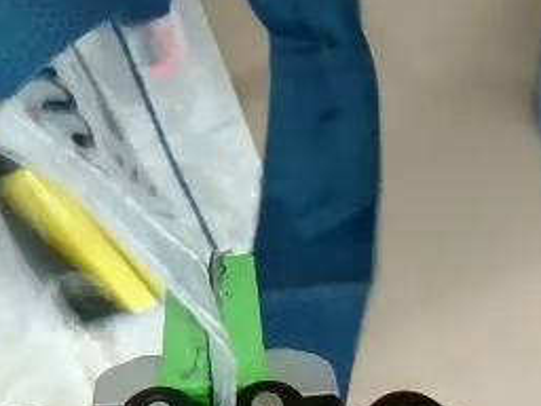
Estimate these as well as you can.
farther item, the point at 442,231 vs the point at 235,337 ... the point at 442,231
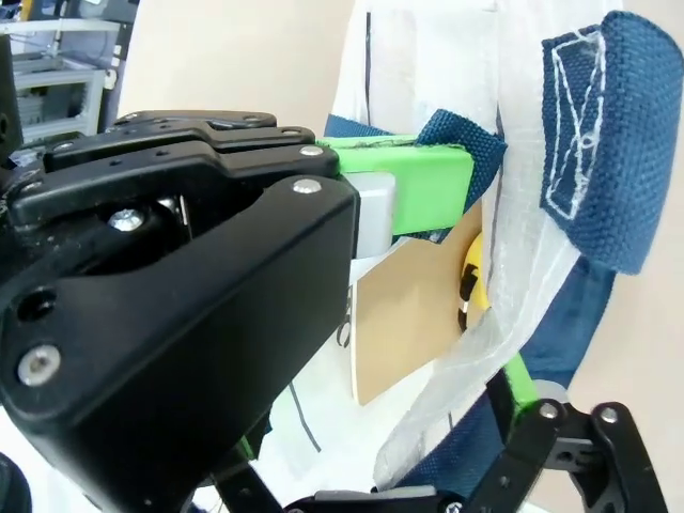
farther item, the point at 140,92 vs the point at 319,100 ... the point at 140,92
